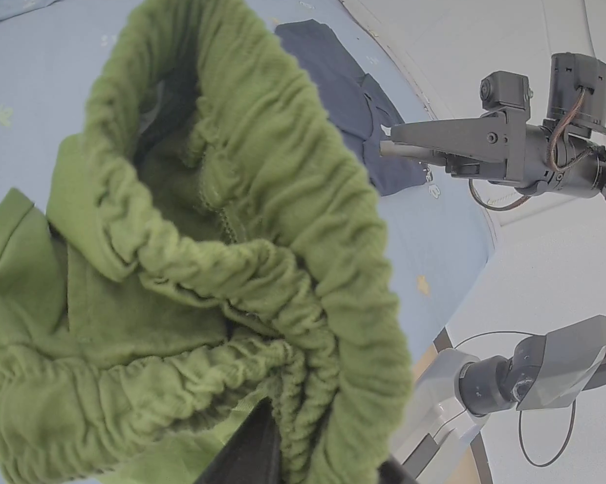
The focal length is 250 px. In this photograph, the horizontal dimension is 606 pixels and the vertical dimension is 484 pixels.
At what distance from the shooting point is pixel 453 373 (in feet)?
1.080

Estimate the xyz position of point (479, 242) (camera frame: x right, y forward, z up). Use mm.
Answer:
(437, 553, 6)

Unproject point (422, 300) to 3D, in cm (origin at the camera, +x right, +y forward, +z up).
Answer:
(20.1, 39.2, -9.5)

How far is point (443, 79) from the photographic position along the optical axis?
62.0 cm

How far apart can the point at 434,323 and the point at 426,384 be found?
104 millimetres

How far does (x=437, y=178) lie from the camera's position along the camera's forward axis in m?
0.541

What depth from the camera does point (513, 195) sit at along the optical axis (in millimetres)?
581

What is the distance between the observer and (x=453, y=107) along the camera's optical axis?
24.92 inches

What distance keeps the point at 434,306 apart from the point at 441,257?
0.104m

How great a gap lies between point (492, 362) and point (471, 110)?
659mm

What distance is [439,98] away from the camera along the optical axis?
65.5 cm

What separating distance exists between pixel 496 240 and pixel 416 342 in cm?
46.8

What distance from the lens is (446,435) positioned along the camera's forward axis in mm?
279

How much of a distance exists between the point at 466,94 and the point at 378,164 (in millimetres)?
469

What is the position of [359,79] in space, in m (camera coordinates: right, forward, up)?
(0.123, 0.508, 0.363)

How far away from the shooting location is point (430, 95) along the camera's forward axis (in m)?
0.670

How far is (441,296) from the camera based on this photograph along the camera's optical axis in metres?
0.418
